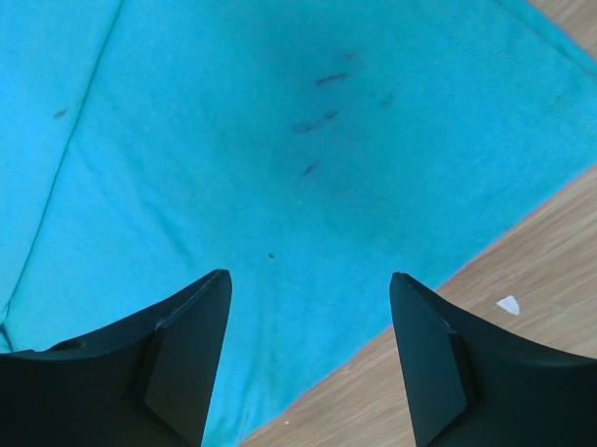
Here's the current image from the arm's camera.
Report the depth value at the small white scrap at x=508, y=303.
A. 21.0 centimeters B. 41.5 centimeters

A

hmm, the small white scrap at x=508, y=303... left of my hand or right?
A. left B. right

B

